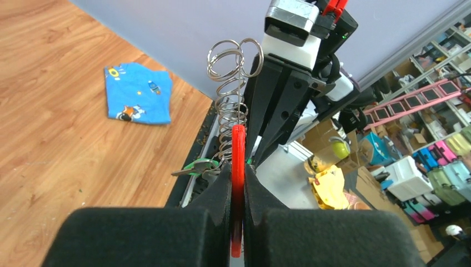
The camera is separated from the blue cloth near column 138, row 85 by 63.4 cm.
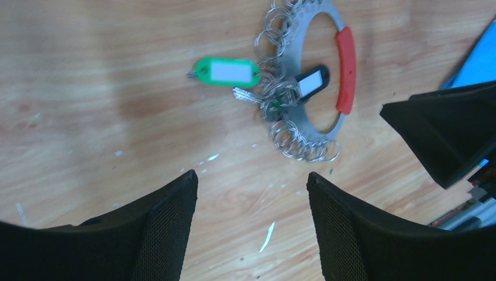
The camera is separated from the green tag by 18.5 cm.
